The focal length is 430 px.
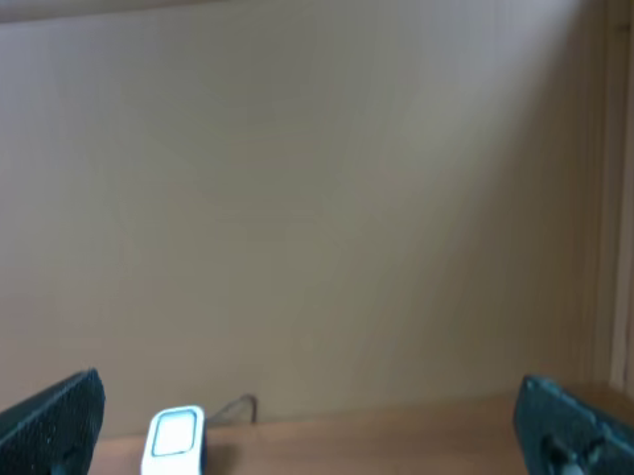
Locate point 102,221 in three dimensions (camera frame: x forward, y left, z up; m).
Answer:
(0.722, 0.367, 0.028)

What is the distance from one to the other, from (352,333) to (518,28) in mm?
571

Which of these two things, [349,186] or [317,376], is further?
[317,376]

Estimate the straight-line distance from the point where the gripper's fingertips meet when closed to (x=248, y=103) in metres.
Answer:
0.64

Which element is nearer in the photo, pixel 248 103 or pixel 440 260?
pixel 248 103

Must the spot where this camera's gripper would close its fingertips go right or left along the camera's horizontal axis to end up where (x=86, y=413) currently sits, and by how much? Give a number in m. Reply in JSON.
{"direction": "left", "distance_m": 0.046}

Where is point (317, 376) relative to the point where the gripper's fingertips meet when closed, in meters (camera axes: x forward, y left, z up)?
(0.714, -0.003, -0.228)

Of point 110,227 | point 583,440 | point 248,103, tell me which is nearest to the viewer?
point 583,440

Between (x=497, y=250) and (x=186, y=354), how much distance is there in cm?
59.3

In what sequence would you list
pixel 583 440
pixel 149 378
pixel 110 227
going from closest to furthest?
1. pixel 583 440
2. pixel 110 227
3. pixel 149 378

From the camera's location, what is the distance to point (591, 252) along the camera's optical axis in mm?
762

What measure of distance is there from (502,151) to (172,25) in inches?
22.09

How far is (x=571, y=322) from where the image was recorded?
0.80 meters

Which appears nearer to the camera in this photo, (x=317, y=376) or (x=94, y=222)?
(x=94, y=222)

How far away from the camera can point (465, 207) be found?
735mm

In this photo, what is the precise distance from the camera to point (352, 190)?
0.72 metres

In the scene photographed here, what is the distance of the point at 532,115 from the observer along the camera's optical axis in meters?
0.70

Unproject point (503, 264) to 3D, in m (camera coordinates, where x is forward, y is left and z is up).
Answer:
(0.763, -0.331, -0.048)

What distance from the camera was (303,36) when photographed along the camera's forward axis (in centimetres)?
65.3

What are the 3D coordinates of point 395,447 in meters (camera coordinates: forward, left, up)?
(0.720, -0.132, -0.354)

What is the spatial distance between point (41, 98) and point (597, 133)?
905 mm

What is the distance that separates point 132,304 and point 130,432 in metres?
0.27

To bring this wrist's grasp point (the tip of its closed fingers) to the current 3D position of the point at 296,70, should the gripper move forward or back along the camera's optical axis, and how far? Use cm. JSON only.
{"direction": "forward", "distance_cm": 57.2}

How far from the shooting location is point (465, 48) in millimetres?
665

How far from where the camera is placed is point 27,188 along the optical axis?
0.70 meters

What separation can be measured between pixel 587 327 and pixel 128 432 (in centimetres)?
89.7

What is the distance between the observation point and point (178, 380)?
2.641ft
